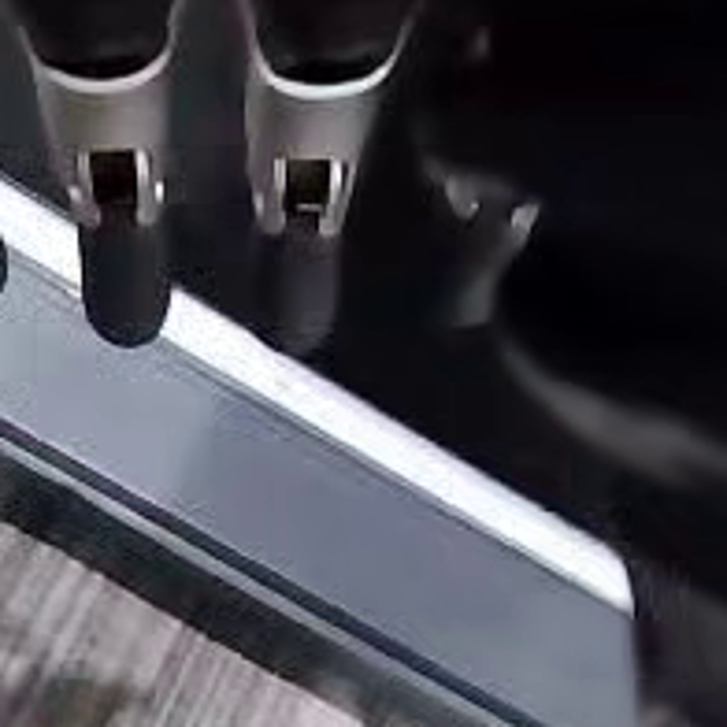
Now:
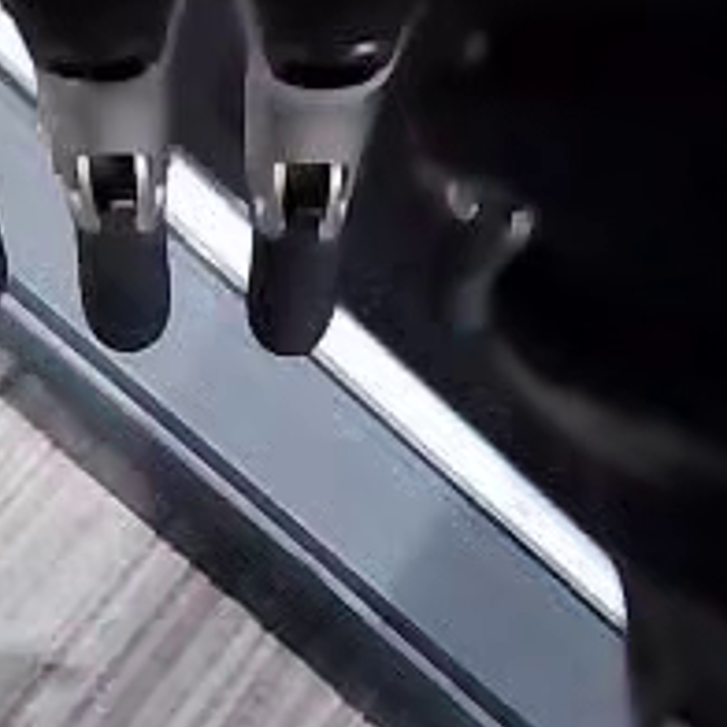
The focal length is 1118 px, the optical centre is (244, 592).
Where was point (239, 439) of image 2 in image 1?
out of view
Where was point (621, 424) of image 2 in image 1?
on the gripper
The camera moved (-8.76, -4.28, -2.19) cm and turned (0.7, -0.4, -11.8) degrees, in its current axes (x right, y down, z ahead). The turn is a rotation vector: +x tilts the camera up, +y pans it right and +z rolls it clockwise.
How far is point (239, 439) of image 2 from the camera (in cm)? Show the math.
In image 1: out of view, so can't triangulate
Estimated depth: about 49.8 cm
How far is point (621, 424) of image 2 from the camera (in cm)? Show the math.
In image 1: it moves with the camera, so can't triangulate
Estimated depth: about 6.6 cm
